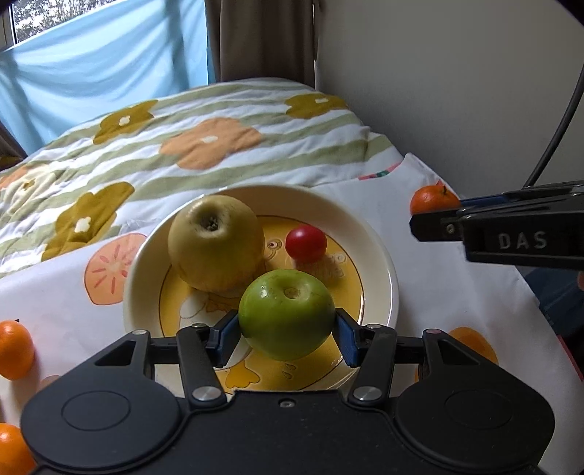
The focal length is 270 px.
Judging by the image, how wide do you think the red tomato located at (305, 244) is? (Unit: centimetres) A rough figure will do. roughly 3 cm
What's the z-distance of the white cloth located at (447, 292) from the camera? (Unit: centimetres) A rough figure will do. roughly 21 cm
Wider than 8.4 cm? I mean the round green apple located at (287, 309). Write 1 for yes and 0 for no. 0
